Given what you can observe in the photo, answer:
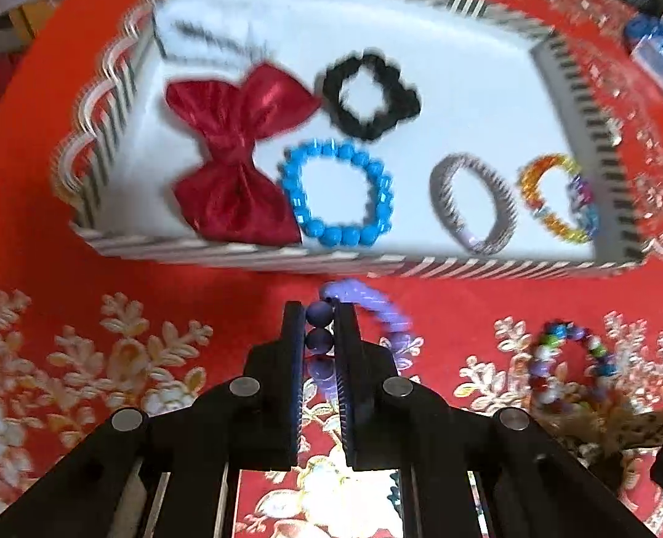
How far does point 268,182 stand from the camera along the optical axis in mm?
179

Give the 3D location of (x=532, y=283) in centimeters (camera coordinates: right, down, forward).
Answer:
(12.4, 1.2, 21.2)

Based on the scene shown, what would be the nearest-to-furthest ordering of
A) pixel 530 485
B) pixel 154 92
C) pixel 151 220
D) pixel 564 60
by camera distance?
1. pixel 530 485
2. pixel 151 220
3. pixel 154 92
4. pixel 564 60

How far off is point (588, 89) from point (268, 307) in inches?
11.60

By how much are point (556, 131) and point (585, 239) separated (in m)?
0.096

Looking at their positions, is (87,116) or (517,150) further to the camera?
(517,150)

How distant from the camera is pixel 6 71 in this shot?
0.507 m

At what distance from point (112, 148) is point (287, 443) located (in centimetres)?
16.5

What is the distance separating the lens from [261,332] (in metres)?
0.176

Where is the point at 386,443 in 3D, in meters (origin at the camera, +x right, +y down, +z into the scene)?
(0.012, 0.038, 0.076)

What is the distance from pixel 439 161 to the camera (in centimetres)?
21.9

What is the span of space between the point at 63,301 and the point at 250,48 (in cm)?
17.8

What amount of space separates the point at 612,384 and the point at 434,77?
0.257 metres

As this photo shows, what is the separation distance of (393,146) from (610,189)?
172 millimetres

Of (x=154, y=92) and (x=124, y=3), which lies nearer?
(x=154, y=92)

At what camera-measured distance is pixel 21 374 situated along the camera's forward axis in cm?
14.2

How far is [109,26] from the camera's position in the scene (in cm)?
21.0

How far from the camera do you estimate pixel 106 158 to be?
0.513ft

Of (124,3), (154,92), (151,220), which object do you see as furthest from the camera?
(124,3)

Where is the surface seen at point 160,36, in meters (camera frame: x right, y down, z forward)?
(-0.103, -0.138, 0.181)

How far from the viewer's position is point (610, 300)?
223 mm

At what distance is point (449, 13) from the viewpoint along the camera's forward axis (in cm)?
25.3

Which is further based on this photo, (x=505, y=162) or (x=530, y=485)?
(x=505, y=162)
